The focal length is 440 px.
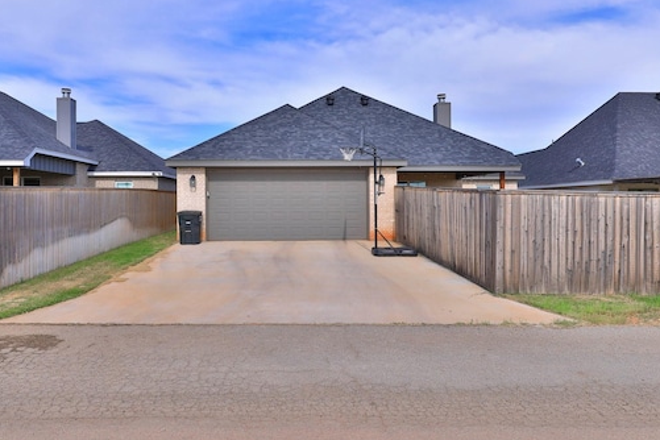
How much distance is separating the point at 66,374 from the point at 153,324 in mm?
1694

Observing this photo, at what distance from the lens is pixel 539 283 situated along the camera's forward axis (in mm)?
8108

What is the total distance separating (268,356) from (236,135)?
41.4ft

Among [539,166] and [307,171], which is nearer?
[307,171]

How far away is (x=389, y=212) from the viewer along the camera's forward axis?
631 inches

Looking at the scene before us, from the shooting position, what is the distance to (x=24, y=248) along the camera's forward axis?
8.74m

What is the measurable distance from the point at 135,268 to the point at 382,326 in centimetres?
684

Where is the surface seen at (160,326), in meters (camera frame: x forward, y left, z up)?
(5.97, 2.31, -1.43)

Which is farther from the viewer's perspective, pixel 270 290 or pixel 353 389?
pixel 270 290

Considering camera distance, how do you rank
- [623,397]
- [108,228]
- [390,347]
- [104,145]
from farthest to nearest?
[104,145], [108,228], [390,347], [623,397]

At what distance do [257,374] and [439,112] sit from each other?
21.9 metres

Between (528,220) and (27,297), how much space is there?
8842mm

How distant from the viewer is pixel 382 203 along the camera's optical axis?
16.0 m

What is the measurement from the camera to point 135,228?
16243 mm

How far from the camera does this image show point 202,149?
612 inches

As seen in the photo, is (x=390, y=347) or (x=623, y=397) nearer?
(x=623, y=397)

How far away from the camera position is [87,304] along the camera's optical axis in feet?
22.9

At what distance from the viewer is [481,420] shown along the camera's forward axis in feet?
12.1

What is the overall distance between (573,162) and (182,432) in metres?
22.2

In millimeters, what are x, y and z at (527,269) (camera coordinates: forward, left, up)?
(8103, -3496, -861)

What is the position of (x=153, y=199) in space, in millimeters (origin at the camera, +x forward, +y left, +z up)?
(18468, 7537, 884)

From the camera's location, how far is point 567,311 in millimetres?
6854

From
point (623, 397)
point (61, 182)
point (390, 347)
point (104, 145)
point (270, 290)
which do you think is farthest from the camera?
point (104, 145)
